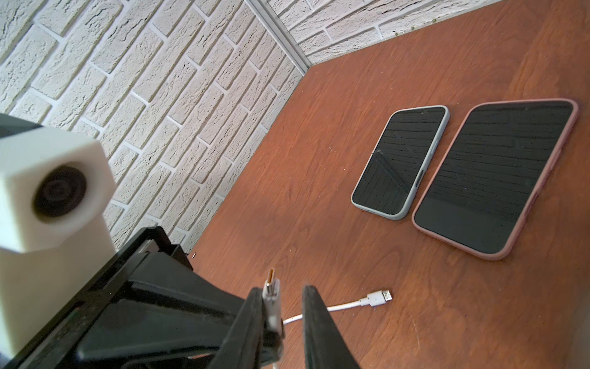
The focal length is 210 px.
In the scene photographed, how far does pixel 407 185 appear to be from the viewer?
0.249 meters

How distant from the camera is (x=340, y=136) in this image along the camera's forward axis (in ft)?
1.313

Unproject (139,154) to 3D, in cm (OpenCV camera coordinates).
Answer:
(-39.6, -6.7, 56.5)

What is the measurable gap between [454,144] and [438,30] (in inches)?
9.63

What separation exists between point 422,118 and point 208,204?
0.621 metres

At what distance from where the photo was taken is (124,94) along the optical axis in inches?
20.46

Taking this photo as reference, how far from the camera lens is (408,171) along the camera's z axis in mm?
255

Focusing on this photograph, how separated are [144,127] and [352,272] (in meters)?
0.599

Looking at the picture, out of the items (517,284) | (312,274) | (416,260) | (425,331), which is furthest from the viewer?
(312,274)

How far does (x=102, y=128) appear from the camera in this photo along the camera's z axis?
0.515 meters

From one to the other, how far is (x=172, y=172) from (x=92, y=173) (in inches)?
23.37

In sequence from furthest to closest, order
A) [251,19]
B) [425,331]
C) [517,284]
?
[251,19]
[425,331]
[517,284]

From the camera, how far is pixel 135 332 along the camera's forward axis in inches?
3.27

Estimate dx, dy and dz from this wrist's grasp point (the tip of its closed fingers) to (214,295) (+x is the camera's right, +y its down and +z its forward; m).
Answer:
(-0.035, 0.002, 0.006)

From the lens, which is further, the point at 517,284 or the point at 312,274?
the point at 312,274

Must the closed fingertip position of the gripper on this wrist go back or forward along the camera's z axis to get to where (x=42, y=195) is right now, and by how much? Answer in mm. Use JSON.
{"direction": "back", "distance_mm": 29}

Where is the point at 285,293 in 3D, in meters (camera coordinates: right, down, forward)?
(0.000, 0.154, 0.304)

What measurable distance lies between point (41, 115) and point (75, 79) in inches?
4.09

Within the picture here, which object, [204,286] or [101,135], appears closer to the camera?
[204,286]

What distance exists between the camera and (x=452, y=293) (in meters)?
0.179

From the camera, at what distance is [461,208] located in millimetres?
202

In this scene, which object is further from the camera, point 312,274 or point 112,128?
point 112,128

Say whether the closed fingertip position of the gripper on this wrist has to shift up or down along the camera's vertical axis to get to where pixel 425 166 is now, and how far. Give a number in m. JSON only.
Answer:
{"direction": "up", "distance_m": 0.067}

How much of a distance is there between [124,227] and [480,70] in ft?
2.688

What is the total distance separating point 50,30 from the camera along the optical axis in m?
0.434

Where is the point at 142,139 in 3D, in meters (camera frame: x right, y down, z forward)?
(-0.384, -0.104, 0.560)

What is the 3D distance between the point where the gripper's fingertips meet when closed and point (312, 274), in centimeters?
20.9
